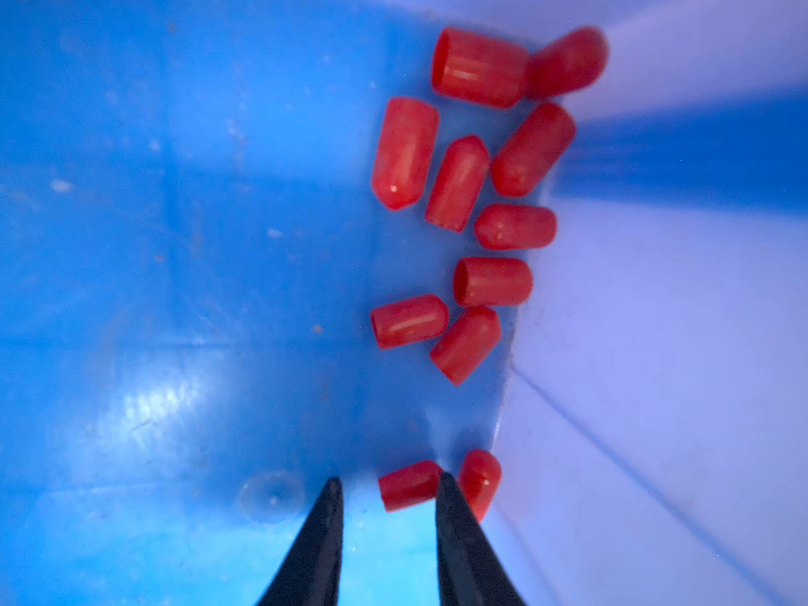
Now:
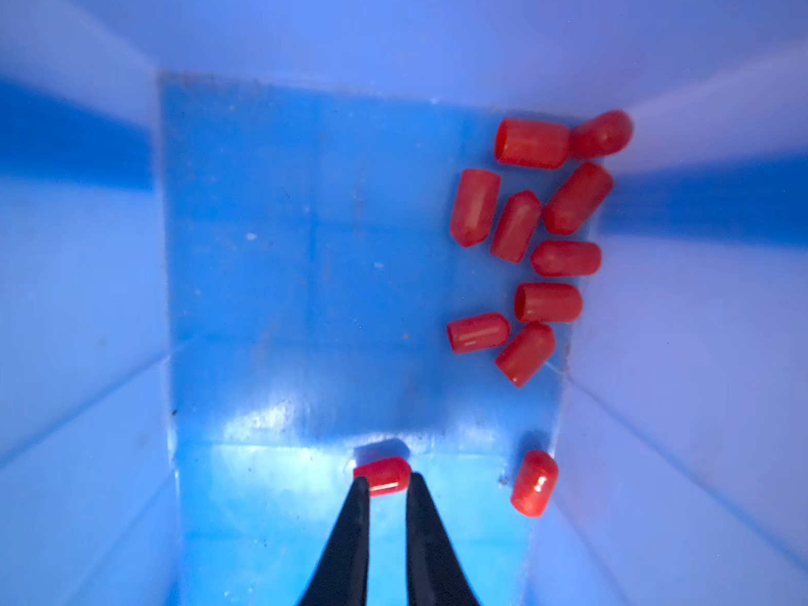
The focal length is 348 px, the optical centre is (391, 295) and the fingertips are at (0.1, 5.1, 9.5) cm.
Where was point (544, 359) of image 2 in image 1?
[487, 350]
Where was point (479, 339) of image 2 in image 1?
[411, 329]
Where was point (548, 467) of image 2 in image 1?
[491, 470]
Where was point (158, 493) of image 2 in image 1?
out of view
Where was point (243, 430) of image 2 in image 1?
[84, 468]
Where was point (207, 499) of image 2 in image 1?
[39, 562]
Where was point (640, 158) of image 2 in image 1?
[609, 97]
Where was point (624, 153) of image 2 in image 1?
[593, 89]
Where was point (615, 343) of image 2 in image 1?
[571, 331]
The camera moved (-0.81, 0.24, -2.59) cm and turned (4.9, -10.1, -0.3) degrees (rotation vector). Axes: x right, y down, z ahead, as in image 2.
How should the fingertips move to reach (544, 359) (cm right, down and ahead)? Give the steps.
In image 1: (487, 350)
Lens distortion: small
Corrected for the turn = (487, 350) rotated by (-4.9, 10.1, 0.3) degrees = (559, 387)
Parallax in y = 387 - 359 = 28 px
Pixels from centre = 387 - 295 = 92 px
Depth = (focal length * move down - pixels from centre * move ahead) / parallax = (348 * 0.24 - 92 * (-2.59)) / 28 = (83.52 - (-238.28)) / 28 = 321.8 / 28 = 11.5 cm
Right of the camera = (x - centre x) * depth / focal length = (544 - 391) * 11.5 / 348 = 5.1 cm
Down from the camera = (y - centre y) * depth / focal length = (359 - 295) * 11.5 / 348 = 2.1 cm
From the fingertips = (right, down, depth) - fingertips = (5.1, 2.1, 11.5) - (0.1, 5.1, 9.5) = (5.0, -3.0, 2.0) cm
Would closing now pinch that exact spot? no
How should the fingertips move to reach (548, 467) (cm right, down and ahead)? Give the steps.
In image 1: (491, 470)
Lens distortion: small
Corrected for the turn = (491, 470) rotated by (-4.9, 10.1, 0.3) degrees = (568, 525)
Parallax in y = 525 - 467 = 58 px
Pixels from centre = 525 - 295 = 230 px
Depth = (focal length * move down - pixels from centre * move ahead) / parallax = (348 * 0.24 - 230 * (-2.59)) / 58 = (83.52 - (-595.7)) / 58 = 679.22 / 58 = 11.7 cm
Right of the camera: about 5.3 cm
Down from the camera: about 5.4 cm
From the fingertips = (right, down, depth) - fingertips = (5.3, 5.4, 11.7) - (0.1, 5.1, 9.5) = (5.2, 0.3, 2.2) cm
Would closing now pinch that exact spot? no
